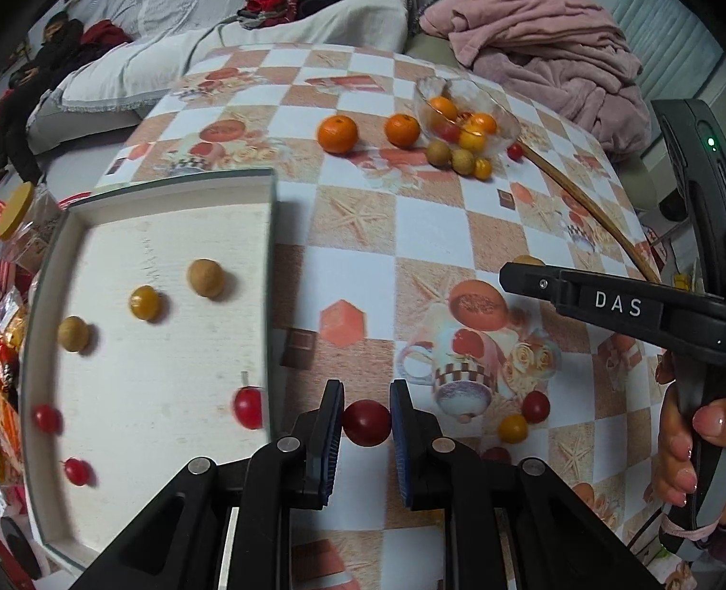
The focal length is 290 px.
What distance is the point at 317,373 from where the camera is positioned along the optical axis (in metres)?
0.175

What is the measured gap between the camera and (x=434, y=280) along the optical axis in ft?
0.702

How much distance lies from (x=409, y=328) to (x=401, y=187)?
129mm

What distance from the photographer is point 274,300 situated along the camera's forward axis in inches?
7.46

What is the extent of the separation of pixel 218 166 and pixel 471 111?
0.307 m

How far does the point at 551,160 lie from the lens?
0.332 meters

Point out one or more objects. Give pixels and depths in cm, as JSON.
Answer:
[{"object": "red cherry tomato", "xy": [367, 422], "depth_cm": 10.7}, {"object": "white tray", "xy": [140, 378], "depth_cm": 14.6}]

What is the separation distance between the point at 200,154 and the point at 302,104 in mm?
129

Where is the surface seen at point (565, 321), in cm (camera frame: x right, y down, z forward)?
(18.5, 2.1, 22.2)

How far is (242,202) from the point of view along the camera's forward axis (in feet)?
0.697

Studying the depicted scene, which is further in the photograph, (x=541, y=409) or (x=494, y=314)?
(x=494, y=314)

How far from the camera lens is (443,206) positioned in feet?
0.809

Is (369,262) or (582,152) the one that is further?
(582,152)

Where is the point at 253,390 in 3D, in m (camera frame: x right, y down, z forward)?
(-0.060, 0.051, 0.146)

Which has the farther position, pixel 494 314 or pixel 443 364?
pixel 494 314

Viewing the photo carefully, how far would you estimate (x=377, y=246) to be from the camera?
8.57 inches

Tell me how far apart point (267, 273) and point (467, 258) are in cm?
15.4

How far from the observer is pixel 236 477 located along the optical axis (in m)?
0.063
